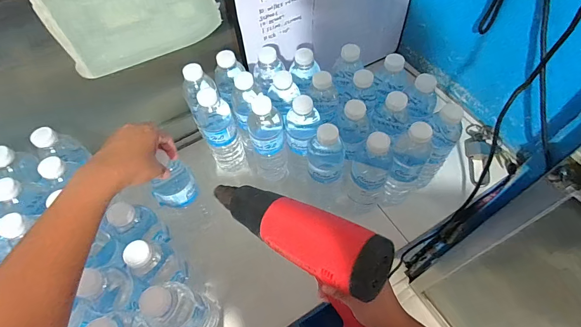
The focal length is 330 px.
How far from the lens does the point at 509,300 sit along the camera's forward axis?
4.506 ft

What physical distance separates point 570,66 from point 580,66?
0.011 m

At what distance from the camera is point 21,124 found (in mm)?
525

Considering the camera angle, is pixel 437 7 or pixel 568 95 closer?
pixel 568 95

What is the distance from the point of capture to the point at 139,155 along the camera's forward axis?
0.384 metres

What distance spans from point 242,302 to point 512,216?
2.495 ft

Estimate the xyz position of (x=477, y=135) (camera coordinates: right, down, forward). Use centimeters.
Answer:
(39.9, -6.0, 70.4)

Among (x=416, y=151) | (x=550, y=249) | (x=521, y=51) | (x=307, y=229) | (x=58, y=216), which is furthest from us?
(x=550, y=249)

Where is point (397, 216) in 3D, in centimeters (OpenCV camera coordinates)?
(19.9, 9.9, 61.2)

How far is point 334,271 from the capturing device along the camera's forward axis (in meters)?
0.346

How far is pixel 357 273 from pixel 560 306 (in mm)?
1546

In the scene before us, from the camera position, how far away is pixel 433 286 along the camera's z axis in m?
1.286

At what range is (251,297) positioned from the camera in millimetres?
580

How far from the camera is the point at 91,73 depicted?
51.5 cm

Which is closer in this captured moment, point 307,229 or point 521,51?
point 307,229

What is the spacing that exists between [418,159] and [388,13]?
385mm

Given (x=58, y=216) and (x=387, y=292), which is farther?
(x=387, y=292)

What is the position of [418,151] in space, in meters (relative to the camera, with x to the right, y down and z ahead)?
(0.198, -0.018, 0.512)

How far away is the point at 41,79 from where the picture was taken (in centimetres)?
55.1

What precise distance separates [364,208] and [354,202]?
0.021m

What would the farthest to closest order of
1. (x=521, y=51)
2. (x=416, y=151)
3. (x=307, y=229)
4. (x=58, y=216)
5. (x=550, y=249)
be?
(x=550, y=249)
(x=521, y=51)
(x=416, y=151)
(x=307, y=229)
(x=58, y=216)

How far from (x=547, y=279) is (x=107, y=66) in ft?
5.784

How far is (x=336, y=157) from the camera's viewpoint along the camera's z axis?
1.822 ft
